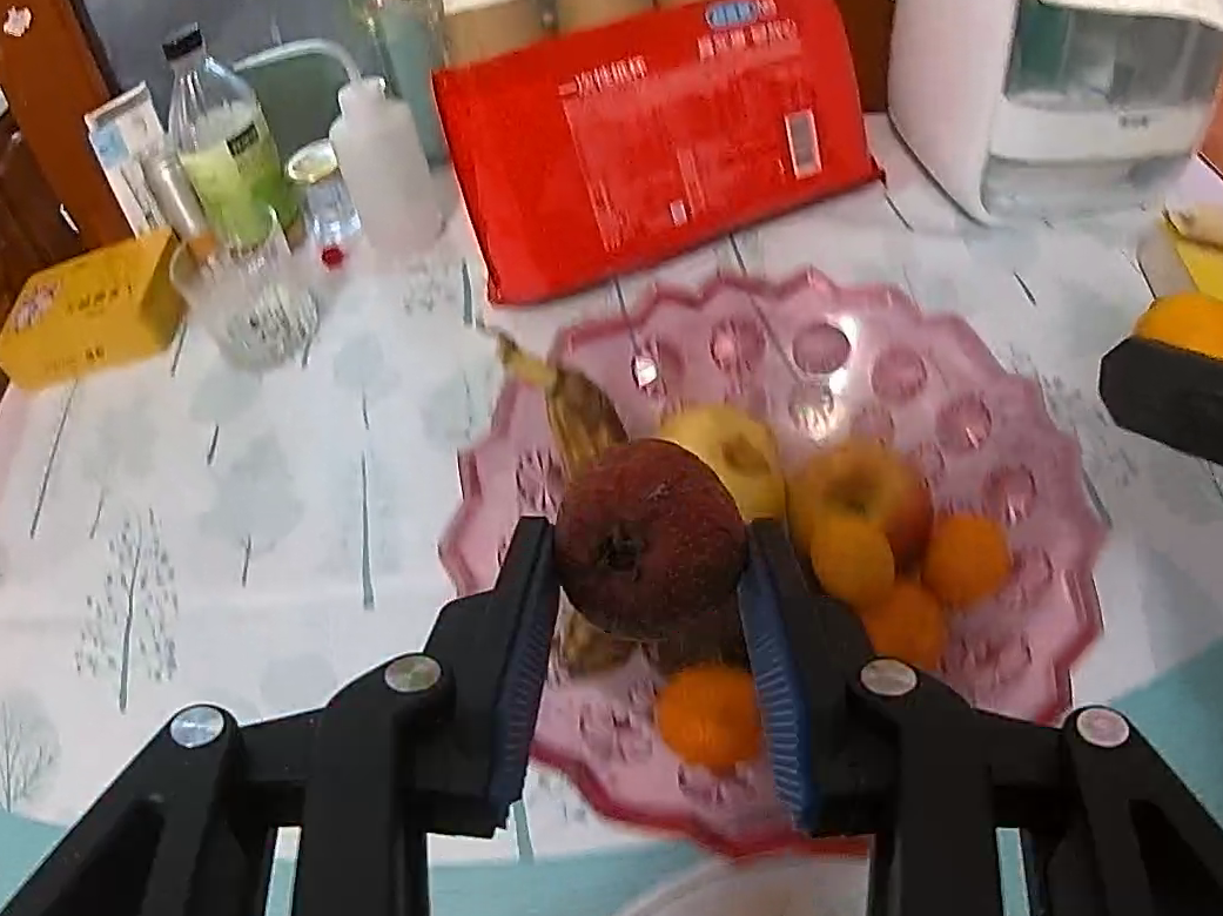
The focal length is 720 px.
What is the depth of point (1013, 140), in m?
0.413
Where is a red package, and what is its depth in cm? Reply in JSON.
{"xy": [653, 148], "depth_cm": 42.3}
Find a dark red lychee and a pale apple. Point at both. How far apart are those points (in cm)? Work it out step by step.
Dark red lychee: pixel (647, 559), depth ≈ 10.8 cm
Pale apple: pixel (737, 444), depth ≈ 31.3 cm
Gap in the image plane ≈ 4.3 cm
Depth gap = 31.3 - 10.8 = 20.5 cm
Straight-line distance = √(gap in the image plane² + depth gap²) = √(4.3² + 20.5²) = 20.9 cm
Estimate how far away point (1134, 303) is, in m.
0.429
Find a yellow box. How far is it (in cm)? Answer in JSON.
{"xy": [91, 314], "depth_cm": 44.0}
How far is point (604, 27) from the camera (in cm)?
38.5
